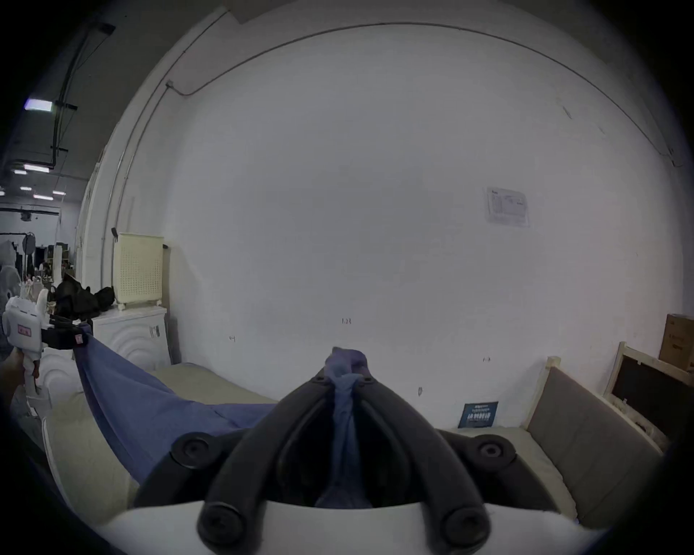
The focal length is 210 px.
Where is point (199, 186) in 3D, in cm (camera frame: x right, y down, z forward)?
(-98.2, -61.0, 105.0)

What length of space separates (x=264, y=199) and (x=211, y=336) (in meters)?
0.841

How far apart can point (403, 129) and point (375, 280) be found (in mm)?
693

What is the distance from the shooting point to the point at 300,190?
2.836 feet

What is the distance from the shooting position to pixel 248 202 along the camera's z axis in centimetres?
93.7

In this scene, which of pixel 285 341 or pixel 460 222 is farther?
pixel 285 341

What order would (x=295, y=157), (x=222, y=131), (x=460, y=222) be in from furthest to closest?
(x=222, y=131) → (x=295, y=157) → (x=460, y=222)

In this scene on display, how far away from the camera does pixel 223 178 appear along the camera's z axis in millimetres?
989

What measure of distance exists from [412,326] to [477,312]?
0.880 ft

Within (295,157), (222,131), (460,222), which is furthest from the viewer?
(222,131)

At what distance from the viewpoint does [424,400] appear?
2.435 feet

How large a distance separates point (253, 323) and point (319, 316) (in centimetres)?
36.2

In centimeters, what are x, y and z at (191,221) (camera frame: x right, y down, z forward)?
(-102.1, -37.2, 106.7)

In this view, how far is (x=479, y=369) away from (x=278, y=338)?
2.959 ft

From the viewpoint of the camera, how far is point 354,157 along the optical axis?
0.803 m

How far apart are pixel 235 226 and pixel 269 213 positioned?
0.746ft

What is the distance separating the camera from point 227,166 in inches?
38.68

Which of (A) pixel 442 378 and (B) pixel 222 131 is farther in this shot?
(B) pixel 222 131

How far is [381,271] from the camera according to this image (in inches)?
31.03

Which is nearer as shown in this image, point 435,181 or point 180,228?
point 435,181

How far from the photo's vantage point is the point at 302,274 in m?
0.866

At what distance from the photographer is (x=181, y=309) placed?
1105mm

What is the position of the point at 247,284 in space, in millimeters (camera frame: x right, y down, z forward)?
(-494, 31, 942)
